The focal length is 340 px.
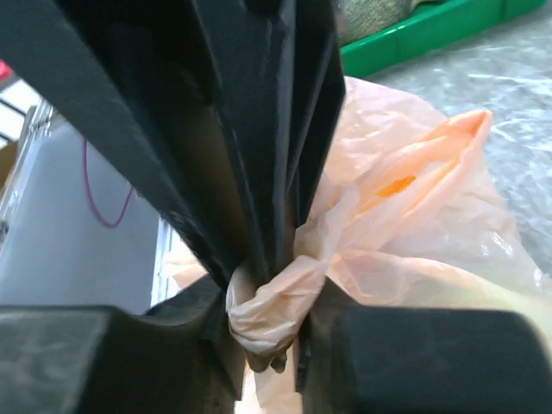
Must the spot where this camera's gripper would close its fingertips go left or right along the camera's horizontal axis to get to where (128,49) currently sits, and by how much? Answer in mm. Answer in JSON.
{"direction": "left", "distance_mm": 18}

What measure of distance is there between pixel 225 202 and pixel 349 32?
43.4cm

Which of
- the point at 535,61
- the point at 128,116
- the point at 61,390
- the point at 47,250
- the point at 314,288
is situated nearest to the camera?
the point at 61,390

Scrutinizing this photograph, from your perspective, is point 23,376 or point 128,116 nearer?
point 23,376

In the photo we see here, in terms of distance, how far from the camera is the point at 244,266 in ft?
0.286

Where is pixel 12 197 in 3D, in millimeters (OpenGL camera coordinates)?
(-612, 18, -759)

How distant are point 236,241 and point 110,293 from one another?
0.486 m

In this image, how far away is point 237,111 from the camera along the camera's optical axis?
0.061 metres

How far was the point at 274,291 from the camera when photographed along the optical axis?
0.082m

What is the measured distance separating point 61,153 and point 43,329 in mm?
878

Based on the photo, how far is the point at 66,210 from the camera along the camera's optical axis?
0.638m

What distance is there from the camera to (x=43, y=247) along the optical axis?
61.5 cm

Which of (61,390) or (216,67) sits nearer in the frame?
(61,390)

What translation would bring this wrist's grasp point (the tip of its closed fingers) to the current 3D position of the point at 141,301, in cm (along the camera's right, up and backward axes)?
(-18.8, -11.3, -31.1)

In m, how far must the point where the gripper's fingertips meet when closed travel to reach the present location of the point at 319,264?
0.064

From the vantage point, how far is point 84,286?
1.705ft

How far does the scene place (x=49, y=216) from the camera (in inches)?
25.81

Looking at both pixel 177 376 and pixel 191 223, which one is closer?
pixel 177 376

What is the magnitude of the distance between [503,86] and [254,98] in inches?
16.84

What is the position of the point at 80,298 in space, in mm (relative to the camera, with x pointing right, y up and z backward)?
(-307, -143, -511)

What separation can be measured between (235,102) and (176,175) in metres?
0.018

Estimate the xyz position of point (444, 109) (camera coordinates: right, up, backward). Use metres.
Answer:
(0.192, 0.113, -0.399)

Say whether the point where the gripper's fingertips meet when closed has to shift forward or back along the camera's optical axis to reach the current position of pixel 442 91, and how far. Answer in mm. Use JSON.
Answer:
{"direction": "forward", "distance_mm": 263}

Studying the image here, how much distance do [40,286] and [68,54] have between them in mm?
661

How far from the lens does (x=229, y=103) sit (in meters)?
0.060

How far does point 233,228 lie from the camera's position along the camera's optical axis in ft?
0.266

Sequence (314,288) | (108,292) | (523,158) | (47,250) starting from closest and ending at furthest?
(314,288)
(523,158)
(108,292)
(47,250)
